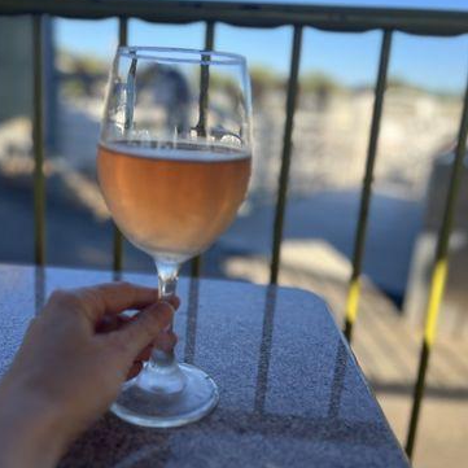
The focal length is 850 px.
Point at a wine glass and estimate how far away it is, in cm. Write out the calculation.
Location: (173, 189)
Edge pixels: (165, 425), (178, 49)
Size in the image = sqrt((178 - 165)^2 + (425 - 49)^2) = 376 px
True size: about 19.5 cm
Distance from the camera = focal length * true size / size in the image = 850 * 19.5 / 376 = 44.1 cm
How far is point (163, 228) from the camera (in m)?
0.432
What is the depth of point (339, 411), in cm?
45.0
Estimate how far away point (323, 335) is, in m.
0.538
